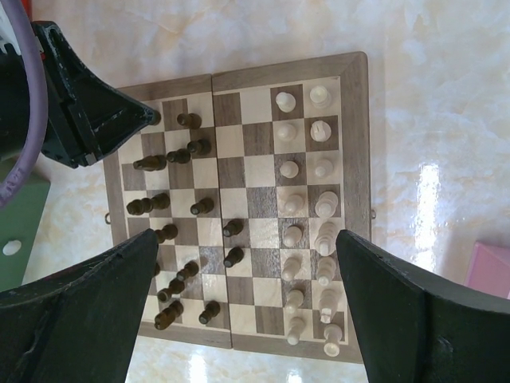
To center the gripper on the brown-and-cream checked wooden chessboard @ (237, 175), go left or right? left
how far forward along the tool axis is the brown-and-cream checked wooden chessboard relative to the finger tips
(Unit: metres) Roughly is fine. Leave out the unit. 0.13
Is the dark pawn @ (211, 310) less than 0.1 m away from the gripper tips or not? True or false? False
